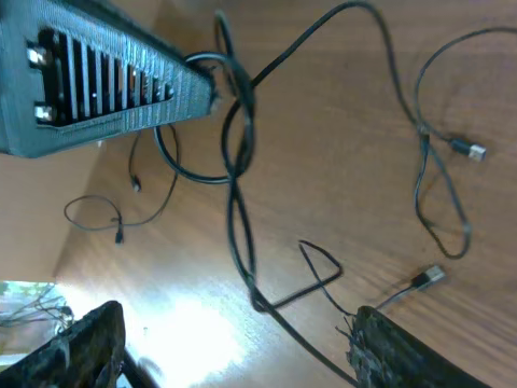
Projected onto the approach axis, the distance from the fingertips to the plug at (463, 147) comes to 26.2 centimeters.
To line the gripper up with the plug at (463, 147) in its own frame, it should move 21.8 centimeters right and 3.0 centimeters down.
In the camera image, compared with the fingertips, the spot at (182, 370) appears lower.
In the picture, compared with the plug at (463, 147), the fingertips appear lower.
